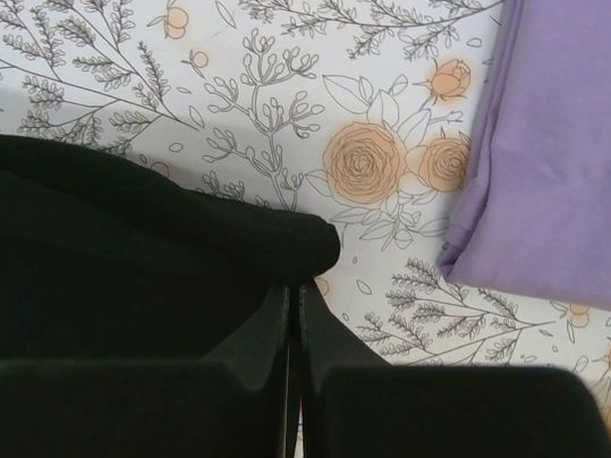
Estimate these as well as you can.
point (542, 341) camera depth: 23.5 centimeters
the folded lavender t-shirt at (583, 143) depth (from camera): 19.3 centimeters
point (247, 167) ↔ the folded lavender t-shirt at (583, 143) distance: 14.9 centimeters
